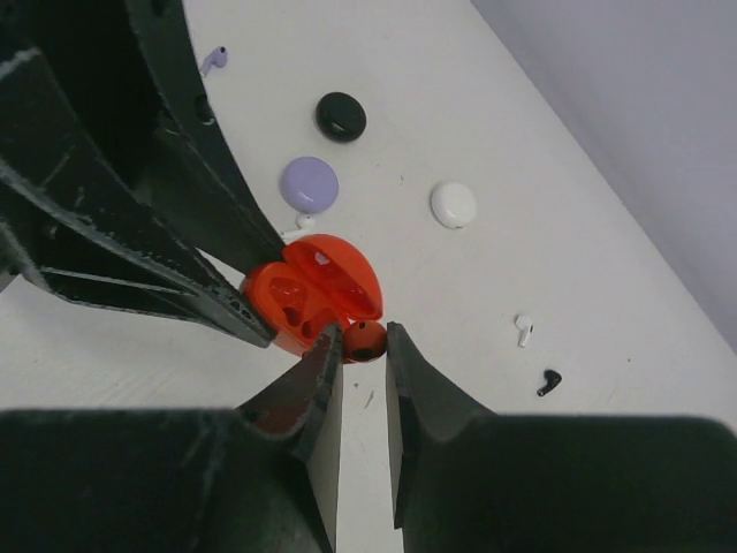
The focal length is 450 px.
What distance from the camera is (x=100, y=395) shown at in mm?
283

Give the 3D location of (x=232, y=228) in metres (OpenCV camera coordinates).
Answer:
(-0.050, -0.019, 0.163)

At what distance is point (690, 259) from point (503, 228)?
0.326 meters

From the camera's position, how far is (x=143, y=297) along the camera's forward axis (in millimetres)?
165

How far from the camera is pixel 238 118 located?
1.259 feet

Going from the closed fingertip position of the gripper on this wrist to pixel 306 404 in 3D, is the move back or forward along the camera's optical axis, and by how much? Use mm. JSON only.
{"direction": "back", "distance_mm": 68}

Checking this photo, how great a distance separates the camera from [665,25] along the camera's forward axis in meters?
0.489

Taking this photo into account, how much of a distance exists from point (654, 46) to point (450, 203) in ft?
1.036

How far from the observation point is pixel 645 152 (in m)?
0.575

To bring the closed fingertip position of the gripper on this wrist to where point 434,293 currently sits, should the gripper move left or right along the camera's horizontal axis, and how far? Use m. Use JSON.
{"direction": "right", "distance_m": 0.062}

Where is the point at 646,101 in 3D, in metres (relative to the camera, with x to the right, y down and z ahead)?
(0.338, -0.217, 0.542)

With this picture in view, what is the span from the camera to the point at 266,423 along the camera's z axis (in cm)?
7.1

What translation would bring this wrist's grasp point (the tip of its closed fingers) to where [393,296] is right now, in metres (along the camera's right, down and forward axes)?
(0.022, -0.003, 0.252)

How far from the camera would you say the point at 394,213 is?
1.408ft

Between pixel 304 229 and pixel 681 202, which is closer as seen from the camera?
pixel 304 229

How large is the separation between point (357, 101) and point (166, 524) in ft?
1.434

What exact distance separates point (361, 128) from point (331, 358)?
351 millimetres

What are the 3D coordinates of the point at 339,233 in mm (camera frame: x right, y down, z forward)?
(-27, -41, 395)

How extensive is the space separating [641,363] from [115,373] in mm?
549

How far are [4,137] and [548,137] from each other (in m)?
0.596

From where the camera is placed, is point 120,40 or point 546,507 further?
point 120,40

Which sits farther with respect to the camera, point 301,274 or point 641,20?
point 641,20

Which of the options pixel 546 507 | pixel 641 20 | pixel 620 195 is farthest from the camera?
pixel 620 195

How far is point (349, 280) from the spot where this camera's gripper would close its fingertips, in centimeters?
2.6

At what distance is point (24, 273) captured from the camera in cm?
15.0

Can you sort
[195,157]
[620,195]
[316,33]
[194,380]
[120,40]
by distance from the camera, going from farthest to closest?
[620,195], [316,33], [194,380], [195,157], [120,40]

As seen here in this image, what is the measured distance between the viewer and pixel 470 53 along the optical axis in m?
0.554
